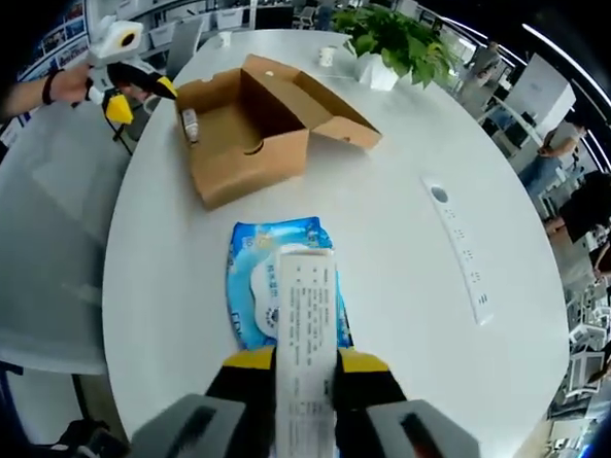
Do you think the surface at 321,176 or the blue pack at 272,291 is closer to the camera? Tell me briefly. The blue pack at 272,291 is closest.
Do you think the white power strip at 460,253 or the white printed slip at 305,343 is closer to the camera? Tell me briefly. The white printed slip is closest.
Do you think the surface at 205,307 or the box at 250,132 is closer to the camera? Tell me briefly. The surface at 205,307 is closest.
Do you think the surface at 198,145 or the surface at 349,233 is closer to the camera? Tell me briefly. The surface at 349,233 is closest.
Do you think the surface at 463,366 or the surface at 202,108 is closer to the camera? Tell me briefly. The surface at 463,366 is closest.
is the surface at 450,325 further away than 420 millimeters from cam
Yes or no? no
